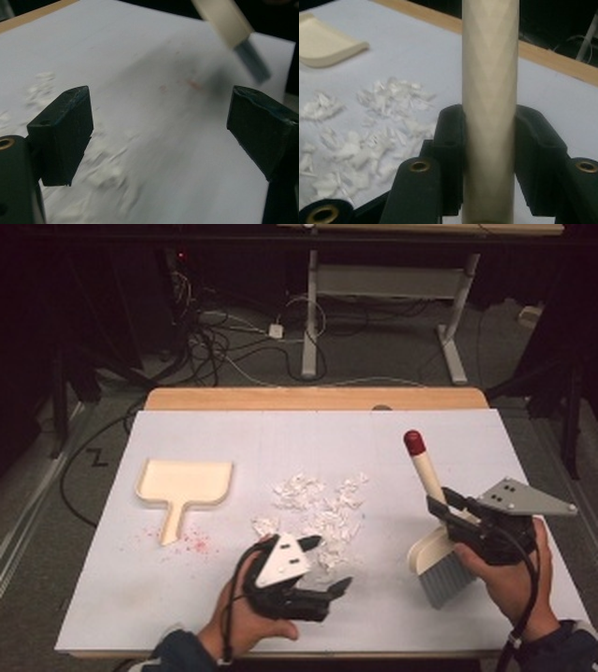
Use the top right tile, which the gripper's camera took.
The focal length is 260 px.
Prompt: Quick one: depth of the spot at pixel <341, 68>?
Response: 16.2 inches

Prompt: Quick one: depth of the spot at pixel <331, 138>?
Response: 11.9 inches

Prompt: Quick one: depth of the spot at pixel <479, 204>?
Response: 3.7 inches

